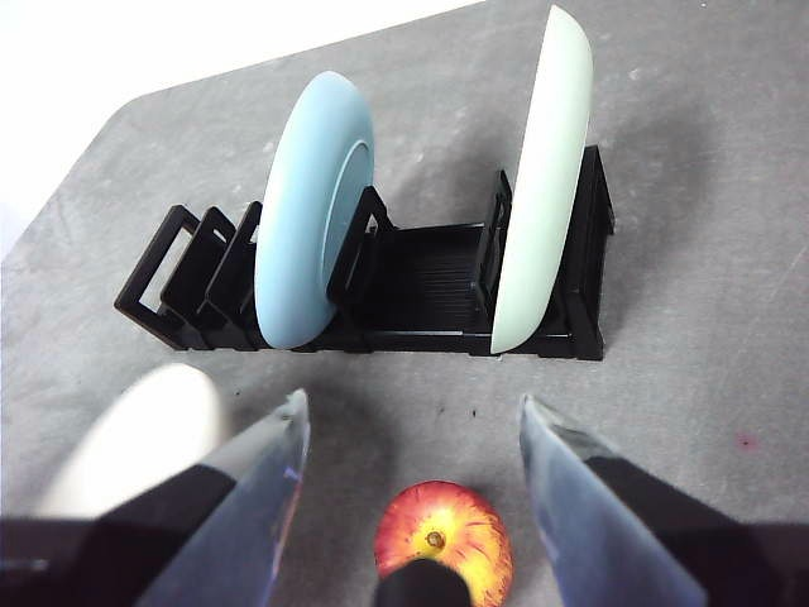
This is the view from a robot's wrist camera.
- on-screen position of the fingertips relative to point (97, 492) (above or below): above
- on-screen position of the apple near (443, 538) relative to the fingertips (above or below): below
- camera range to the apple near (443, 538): 29.4 centimeters
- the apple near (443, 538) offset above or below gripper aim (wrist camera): 14.7 centimeters down
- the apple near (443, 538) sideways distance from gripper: 1.5 centimeters to the right
